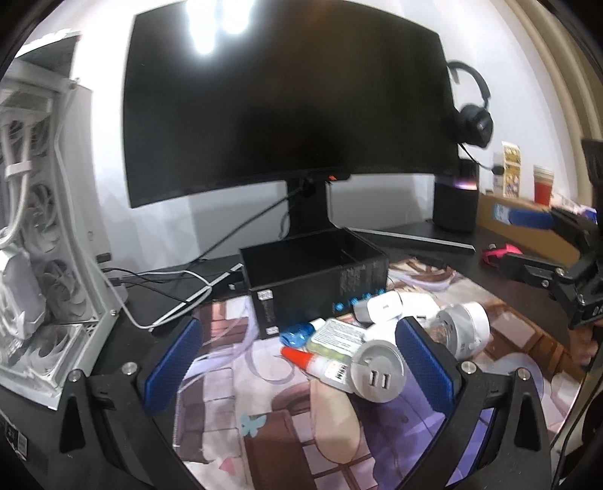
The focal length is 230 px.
What's the distance from my viewpoint to the red-capped glue bottle at (316, 363)? Report lengths in centimetres. Answer in a sentence.
=> The red-capped glue bottle at (316, 363) sits about 20 centimeters away.
how far apart the round white USB socket at (377, 371) and the red-capped glue bottle at (316, 363)
Report lengths in centimetres. Tell me briefly.
=> Looks like 6 centimeters.
Depth ordering question: the round white USB socket at (377, 371) in front of the large dark monitor at (286, 109) relative to the camera? Reply YES or NO.
=> YES.
Estimate depth: the illustrated desk mat at (286, 421). Report lengths in centimetres. Answer in a sentence.
=> The illustrated desk mat at (286, 421) sits about 16 centimeters away.
The open black box at (314, 274) is less than 10 centimeters from camera, true? Reply YES or NO.
=> NO.
Is the white charger at (381, 307) nearer than 10 centimeters to the camera or not? Reply YES or NO.
=> NO.
distance from camera to the spot at (473, 133)? Report lengths in centimetres. Answer in a sentence.
=> It's 33 centimeters away.
